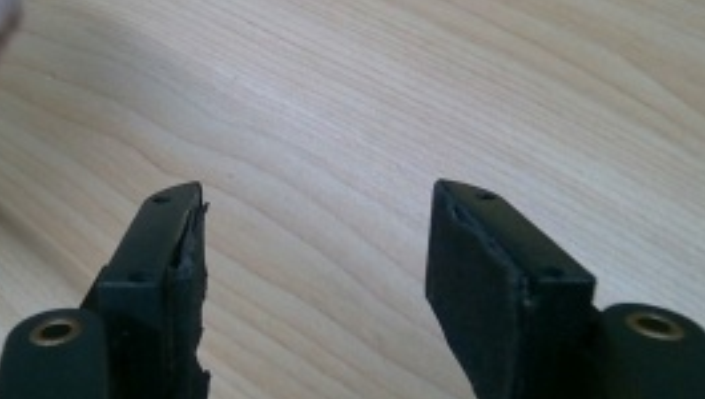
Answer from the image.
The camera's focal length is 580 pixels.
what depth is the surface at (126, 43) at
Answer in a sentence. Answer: The camera is separated from the surface at (126, 43) by 0.228 m.
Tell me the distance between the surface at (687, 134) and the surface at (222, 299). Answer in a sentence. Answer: The surface at (687, 134) and the surface at (222, 299) sit about 0.164 m from each other.
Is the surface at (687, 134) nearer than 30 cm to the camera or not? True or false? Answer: True
